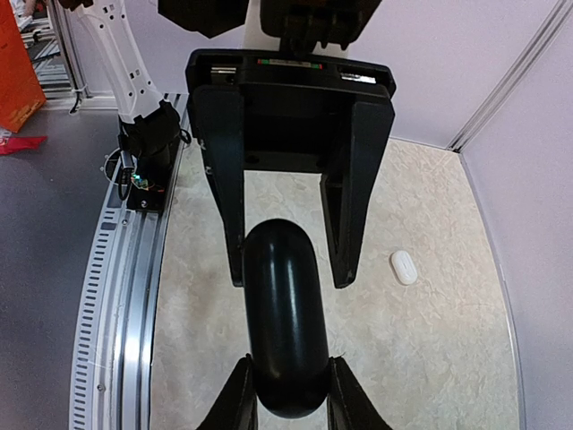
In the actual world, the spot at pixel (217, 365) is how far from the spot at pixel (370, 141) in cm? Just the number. 40
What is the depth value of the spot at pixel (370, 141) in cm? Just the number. 12
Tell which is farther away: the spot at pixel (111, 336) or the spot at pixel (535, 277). spot at pixel (535, 277)
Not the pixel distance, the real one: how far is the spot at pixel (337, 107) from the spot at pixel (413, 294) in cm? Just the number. 48
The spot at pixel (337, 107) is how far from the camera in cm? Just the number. 13
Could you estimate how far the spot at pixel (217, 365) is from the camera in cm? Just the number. 40
